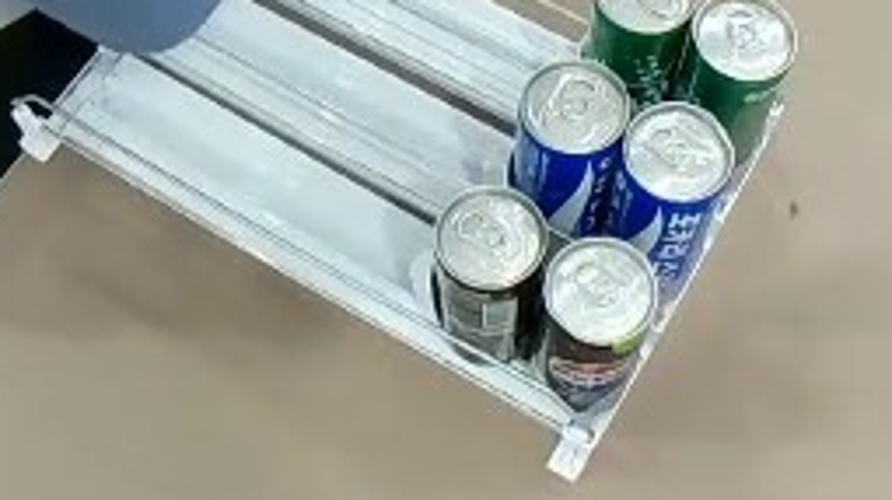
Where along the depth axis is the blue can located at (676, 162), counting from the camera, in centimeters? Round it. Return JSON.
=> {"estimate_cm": 57}
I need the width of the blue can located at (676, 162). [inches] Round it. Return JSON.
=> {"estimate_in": 2}
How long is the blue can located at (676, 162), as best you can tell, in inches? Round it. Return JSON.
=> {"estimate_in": 3}
